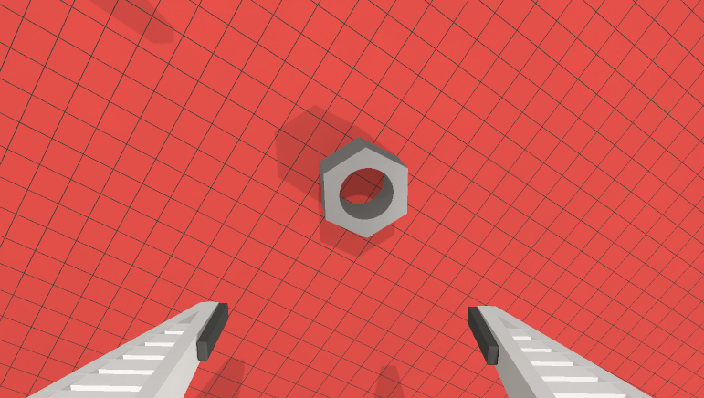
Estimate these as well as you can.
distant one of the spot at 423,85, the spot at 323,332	the spot at 323,332
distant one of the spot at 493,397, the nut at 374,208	the spot at 493,397
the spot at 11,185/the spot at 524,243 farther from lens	the spot at 524,243
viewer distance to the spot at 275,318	20.9 cm
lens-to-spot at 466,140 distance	19.2 cm
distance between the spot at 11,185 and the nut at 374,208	13.9 cm
